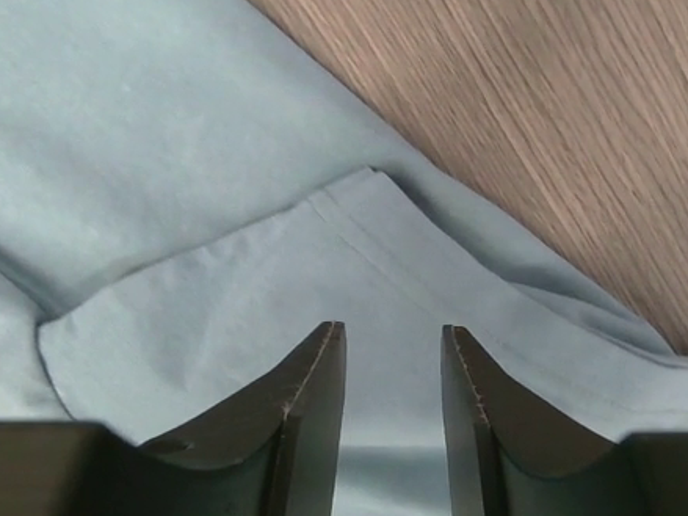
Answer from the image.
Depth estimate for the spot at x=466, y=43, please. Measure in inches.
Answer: That's 7.8 inches.
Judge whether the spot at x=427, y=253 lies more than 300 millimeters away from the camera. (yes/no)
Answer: No
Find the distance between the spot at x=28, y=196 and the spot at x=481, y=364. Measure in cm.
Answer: It comes to 16.9 centimeters.
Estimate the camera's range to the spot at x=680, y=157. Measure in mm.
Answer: That's 203 millimeters.
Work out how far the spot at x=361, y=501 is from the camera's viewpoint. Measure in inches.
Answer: Estimated at 9.2 inches.
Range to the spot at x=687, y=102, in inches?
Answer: It's about 7.8 inches away.
